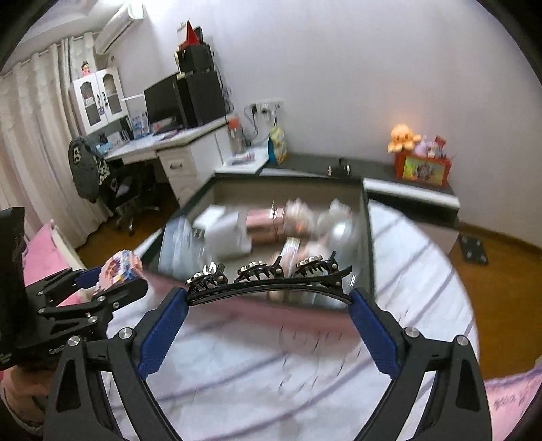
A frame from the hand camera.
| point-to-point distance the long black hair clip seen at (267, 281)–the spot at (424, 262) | 245 millimeters |
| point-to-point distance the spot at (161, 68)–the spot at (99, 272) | 1973 millimeters |
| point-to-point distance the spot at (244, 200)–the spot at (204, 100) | 1110 millimeters |
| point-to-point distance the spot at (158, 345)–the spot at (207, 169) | 1271 millimeters |
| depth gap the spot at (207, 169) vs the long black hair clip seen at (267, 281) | 1112 millimeters |
